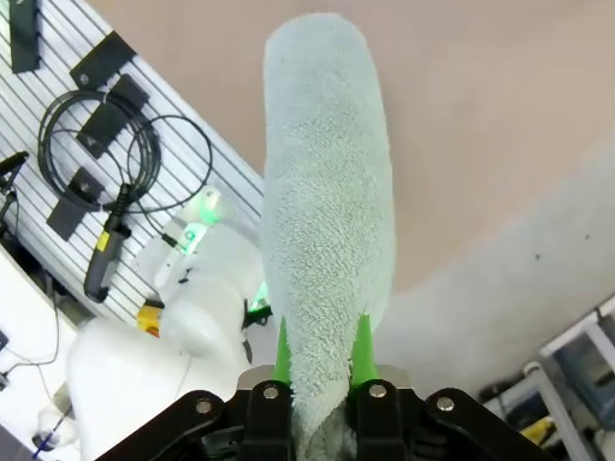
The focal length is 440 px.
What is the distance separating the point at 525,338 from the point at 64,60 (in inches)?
75.78

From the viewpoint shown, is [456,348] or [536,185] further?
[456,348]

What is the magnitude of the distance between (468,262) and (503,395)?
706 mm

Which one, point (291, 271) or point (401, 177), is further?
point (401, 177)

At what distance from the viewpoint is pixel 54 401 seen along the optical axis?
2.836 ft

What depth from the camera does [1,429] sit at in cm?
105.7

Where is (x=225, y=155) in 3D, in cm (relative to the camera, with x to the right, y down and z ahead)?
(-13.3, -12.0, 69.3)

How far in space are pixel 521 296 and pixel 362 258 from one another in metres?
1.747

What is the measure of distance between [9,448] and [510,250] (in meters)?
1.934

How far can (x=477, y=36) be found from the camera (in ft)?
1.519

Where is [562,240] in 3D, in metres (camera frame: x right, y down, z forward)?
(1.009, 0.040, 1.531)

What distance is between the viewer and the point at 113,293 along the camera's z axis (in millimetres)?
801

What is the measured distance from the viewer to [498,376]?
5.981 feet

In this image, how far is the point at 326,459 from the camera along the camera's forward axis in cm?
10.8

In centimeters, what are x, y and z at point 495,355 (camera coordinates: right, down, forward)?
(83.3, 55.9, 177.2)

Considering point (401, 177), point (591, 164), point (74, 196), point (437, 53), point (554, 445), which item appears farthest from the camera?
point (554, 445)

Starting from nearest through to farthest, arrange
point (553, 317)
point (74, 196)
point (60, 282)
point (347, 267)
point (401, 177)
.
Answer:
point (347, 267) < point (401, 177) < point (74, 196) < point (60, 282) < point (553, 317)

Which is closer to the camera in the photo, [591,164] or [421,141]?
[421,141]

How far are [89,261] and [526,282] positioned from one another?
1.561 meters

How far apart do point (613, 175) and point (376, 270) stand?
173.4cm

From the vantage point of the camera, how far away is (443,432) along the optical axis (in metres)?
0.094

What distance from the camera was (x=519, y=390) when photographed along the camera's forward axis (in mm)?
1716

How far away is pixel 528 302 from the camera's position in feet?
5.424
